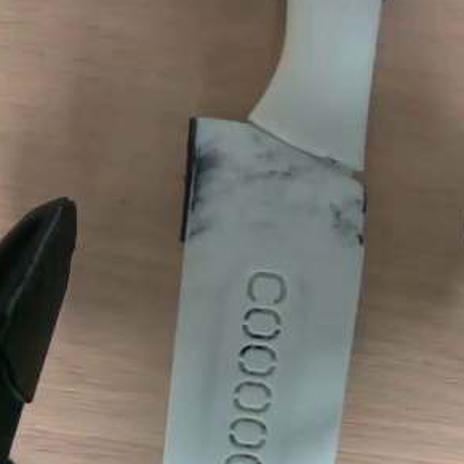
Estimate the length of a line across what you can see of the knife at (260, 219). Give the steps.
Physical size ≈ 4.4 cm
Endpoints: (184, 211), (362, 231)
Size in pixels = √((362 - 184)² + (231 - 211)²) = 179 px
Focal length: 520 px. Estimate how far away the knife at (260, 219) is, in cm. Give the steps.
Distance = focal length × physical size / size in pixels = 520 × 4.4 / 179 = 12.8 cm
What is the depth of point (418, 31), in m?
0.15
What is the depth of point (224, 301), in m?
0.13
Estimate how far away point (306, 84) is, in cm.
12.9
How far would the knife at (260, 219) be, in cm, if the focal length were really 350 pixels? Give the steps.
Distance = focal length × physical size / size in pixels = 350 × 4.4 / 179 = 8.6 cm
